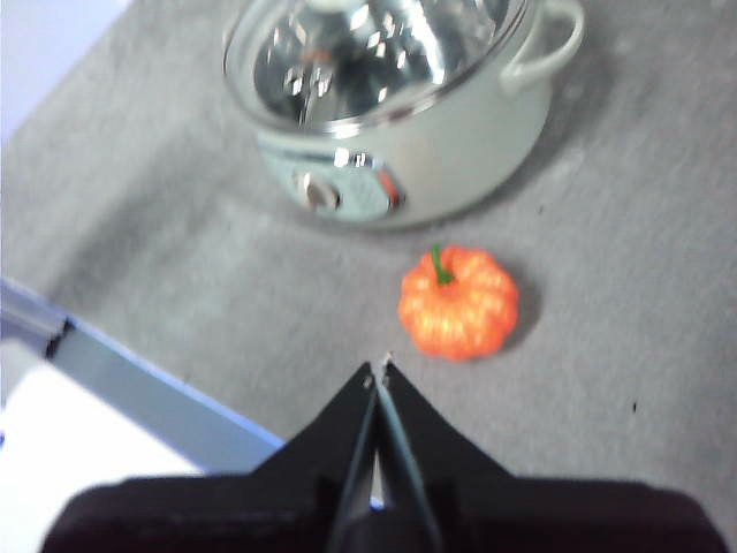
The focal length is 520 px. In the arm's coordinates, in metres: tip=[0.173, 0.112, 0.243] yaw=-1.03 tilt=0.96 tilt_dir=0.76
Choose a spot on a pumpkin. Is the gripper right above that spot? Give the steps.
Pumpkin: pixel (458, 304)
Spot straight below the gripper: (484, 508)
Gap right in the image ≈ 0.002 m
Gap up in the image ≈ 0.116 m
Image right, in the arm's axes = (cos(yaw), sin(yaw)) = (cos(-1.03), sin(-1.03)) = (0.515, -0.857)
Image up, in the arm's axes = (-sin(yaw), cos(yaw)) = (0.857, 0.515)
Move = gap right × image right + gap up × image up = 0.002 × (0.515, -0.857) + 0.116 × (0.857, 0.515) = (0.100, 0.058) m
Target = tip + move = (0.173, 0.112) + (0.100, 0.058) = (0.273, 0.170) m
Distance to move = √(0.100² + 0.058²) = 0.116 m
Lined up (within 0.02 m)? 0.116 ≥ 0.02, so no
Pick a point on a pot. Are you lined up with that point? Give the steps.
Pot: pixel (415, 127)
Spot straight below the gripper: (484, 508)
Gap right in the image ≈ -0.008 m
Gap up in the image ≈ 0.206 m
Image right, in the arm's axes = (cos(yaw), sin(yaw)) = (cos(-1.03), sin(-1.03)) = (0.515, -0.857)
Image up, in the arm's axes = (-sin(yaw), cos(yaw)) = (0.857, 0.515)
Move = gap right × image right + gap up × image up = -0.008 × (0.515, -0.857) + 0.206 × (0.857, 0.515) = (0.172, 0.113) m
Target = tip + move = (0.173, 0.112) + (0.172, 0.113) = (0.345, 0.225) m
Distance to move = √(0.172² + 0.113²) = 0.206 m
Lined up (within 0.02 m)? 0.206 ≥ 0.02, so no
